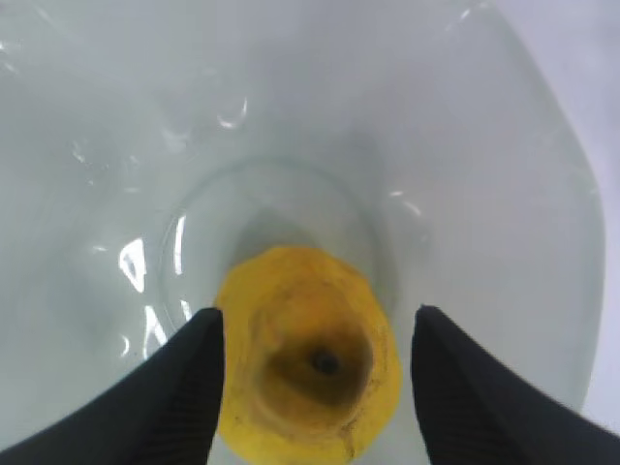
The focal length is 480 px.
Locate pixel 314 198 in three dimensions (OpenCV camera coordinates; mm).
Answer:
(2, -8, 201)

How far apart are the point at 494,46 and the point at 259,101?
0.361 feet

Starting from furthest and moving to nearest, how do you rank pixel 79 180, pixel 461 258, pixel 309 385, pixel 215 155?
1. pixel 461 258
2. pixel 215 155
3. pixel 79 180
4. pixel 309 385

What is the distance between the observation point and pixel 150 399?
78 mm

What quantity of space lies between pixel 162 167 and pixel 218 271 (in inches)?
1.86

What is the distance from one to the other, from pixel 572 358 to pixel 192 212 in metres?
0.19

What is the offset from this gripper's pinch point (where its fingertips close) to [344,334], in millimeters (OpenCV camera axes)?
(7, 0, 9)

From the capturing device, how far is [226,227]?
0.641 feet

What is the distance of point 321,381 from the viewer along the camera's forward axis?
127mm

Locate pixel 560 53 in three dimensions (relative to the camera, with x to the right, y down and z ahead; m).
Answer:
(0.113, -0.074, 0.218)

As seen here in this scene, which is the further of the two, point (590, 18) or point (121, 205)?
point (590, 18)

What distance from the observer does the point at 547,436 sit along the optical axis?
67 mm

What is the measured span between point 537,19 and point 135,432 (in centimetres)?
22.8

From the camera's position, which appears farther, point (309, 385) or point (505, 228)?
point (505, 228)

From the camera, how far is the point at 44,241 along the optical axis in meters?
0.16

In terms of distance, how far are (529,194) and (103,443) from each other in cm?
20.2

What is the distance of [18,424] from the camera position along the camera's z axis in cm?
14.8

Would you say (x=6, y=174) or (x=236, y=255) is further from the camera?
(x=236, y=255)

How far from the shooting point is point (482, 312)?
21.7 cm

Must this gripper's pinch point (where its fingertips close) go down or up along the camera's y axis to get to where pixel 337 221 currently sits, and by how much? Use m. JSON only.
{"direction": "up", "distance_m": 0.030}

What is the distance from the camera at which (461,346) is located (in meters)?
0.10

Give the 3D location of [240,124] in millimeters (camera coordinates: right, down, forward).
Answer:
(-27, -36, 187)

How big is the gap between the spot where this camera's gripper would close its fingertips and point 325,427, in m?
0.02

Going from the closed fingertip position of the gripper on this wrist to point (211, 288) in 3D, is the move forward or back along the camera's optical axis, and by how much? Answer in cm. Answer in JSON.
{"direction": "forward", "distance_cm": 7.5}

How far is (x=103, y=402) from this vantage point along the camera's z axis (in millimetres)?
77

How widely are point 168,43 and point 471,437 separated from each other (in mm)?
133

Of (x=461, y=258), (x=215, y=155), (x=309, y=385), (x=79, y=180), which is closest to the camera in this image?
(x=309, y=385)
